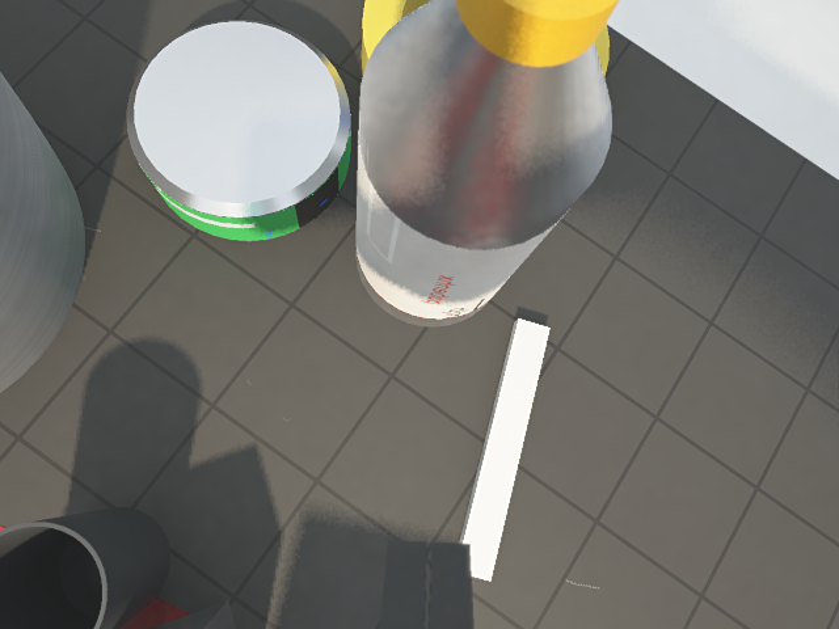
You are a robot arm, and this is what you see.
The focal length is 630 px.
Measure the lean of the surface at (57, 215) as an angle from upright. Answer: 7 degrees
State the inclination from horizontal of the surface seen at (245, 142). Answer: 0 degrees
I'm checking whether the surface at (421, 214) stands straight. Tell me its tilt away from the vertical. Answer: 0 degrees
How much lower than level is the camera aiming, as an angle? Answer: 76 degrees
